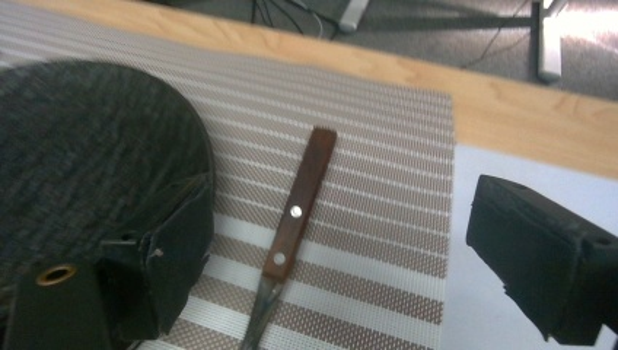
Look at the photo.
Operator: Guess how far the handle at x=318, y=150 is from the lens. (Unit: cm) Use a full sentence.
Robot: Relative to the camera, the handle at x=318, y=150 sits at a depth of 19.5 cm.
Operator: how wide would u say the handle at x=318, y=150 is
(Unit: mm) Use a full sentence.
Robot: The real-world width of the handle at x=318, y=150 is close to 14 mm.
